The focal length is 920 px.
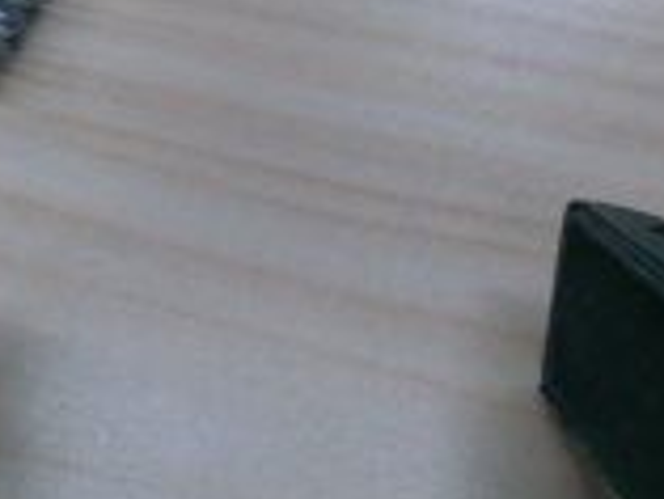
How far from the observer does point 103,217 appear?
0.380 ft

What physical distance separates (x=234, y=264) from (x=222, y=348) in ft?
0.04

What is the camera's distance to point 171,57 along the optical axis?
0.13 m

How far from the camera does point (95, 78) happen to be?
4.93 inches

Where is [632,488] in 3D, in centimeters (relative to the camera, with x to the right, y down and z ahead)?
(2.5, 2.1, 8.6)

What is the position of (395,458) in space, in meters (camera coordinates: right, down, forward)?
(0.007, 0.024, 0.107)

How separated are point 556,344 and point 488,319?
12 millimetres

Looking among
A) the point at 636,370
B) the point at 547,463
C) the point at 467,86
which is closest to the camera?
the point at 636,370

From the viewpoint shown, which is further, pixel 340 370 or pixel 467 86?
pixel 467 86

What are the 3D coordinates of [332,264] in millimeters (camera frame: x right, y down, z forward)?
(0, 2, 117)

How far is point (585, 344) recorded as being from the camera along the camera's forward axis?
91 mm

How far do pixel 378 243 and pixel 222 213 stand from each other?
2.0cm

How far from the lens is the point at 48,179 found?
117 millimetres

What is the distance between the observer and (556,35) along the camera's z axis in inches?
5.49

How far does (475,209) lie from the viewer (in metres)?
0.12

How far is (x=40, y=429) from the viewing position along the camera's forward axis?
102 mm

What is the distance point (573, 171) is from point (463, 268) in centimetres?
2.2

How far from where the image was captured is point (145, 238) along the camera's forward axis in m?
0.12

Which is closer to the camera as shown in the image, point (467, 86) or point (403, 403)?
point (403, 403)

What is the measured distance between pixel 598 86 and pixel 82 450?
0.09m

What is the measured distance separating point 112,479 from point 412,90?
0.07m

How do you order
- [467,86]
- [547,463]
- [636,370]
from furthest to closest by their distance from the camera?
[467,86], [547,463], [636,370]

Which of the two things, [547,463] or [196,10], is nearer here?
[547,463]
